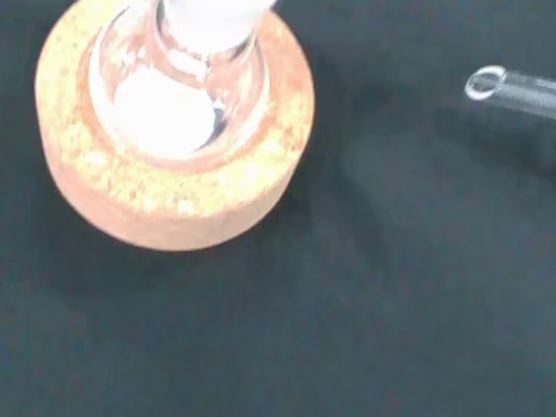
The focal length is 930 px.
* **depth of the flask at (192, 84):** 10.0 inches
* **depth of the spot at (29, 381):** 10.3 inches
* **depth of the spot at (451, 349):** 11.3 inches
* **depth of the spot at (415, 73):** 12.6 inches
